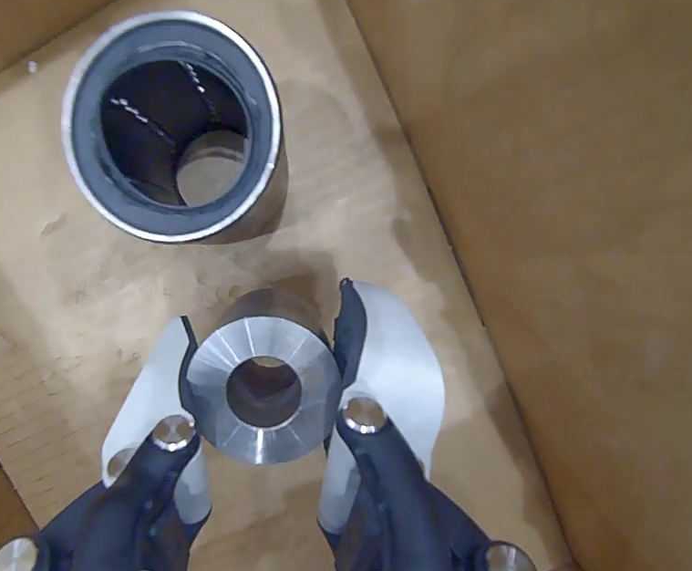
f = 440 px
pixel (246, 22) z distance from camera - 159 millimeters.
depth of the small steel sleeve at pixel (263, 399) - 111 millimeters.
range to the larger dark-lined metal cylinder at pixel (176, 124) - 135 millimeters.
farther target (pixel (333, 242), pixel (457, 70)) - Pixel (333, 242).
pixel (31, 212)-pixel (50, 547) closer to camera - Pixel (50, 547).
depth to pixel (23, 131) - 154 millimeters.
